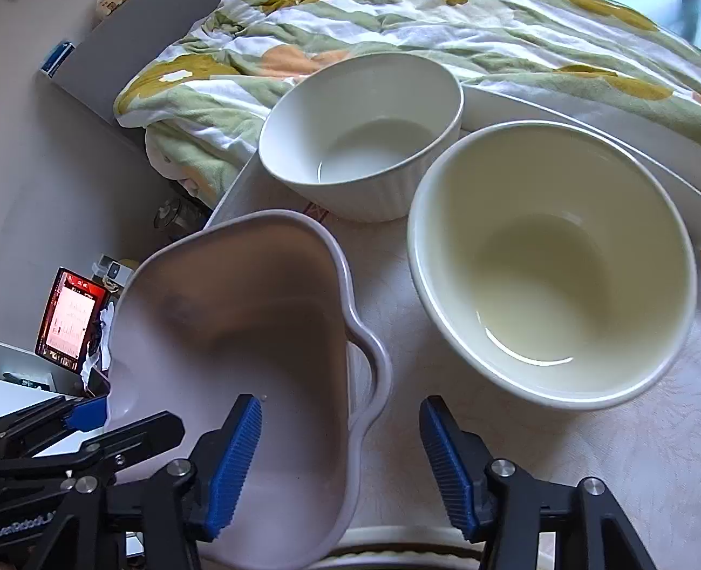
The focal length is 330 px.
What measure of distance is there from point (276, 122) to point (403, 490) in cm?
20.4

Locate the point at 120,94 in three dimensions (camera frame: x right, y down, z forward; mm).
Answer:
(-583, -518, 599)

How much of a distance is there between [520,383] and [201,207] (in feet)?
3.83

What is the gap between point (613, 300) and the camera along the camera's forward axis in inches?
4.41

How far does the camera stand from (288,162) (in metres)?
0.17

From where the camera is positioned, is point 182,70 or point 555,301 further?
point 182,70

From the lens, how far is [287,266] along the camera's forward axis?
0.15 meters

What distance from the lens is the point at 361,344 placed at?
0.10 m

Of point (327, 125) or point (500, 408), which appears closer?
point (500, 408)

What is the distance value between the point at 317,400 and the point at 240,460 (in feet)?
0.23

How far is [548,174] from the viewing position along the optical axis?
0.12 metres

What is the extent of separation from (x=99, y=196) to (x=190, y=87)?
2.100 feet

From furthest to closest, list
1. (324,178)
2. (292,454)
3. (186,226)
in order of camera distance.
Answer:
(186,226), (324,178), (292,454)

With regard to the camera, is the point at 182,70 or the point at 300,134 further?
the point at 182,70

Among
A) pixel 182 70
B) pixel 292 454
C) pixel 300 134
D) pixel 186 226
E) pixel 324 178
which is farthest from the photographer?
pixel 186 226

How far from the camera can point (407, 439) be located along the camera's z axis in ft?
0.45

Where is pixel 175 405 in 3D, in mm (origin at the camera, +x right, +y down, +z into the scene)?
(-105, 70, 169)

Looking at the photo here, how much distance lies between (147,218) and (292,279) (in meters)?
1.13

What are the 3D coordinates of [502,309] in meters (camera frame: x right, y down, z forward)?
(0.070, 0.010, 0.143)

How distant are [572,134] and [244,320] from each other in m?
0.19

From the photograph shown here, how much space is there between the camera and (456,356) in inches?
5.63

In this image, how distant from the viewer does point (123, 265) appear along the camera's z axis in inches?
31.05

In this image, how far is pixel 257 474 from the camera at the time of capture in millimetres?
150
